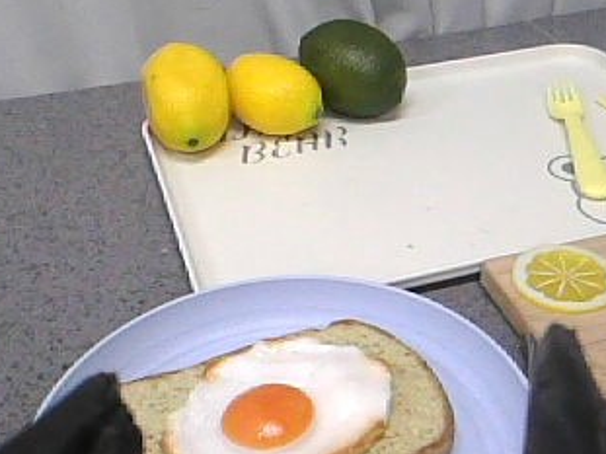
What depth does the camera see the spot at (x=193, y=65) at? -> 0.667 m
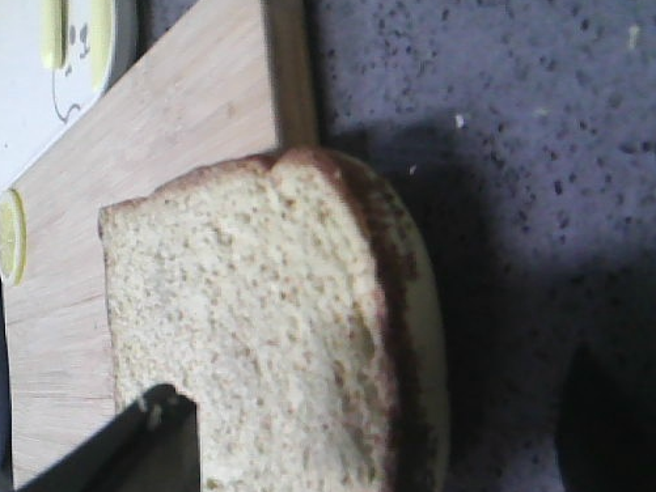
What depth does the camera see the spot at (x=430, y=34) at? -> 0.162 m
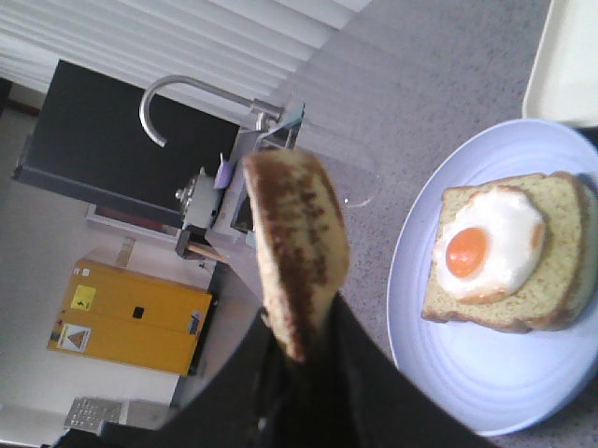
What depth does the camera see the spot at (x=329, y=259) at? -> 0.095 m
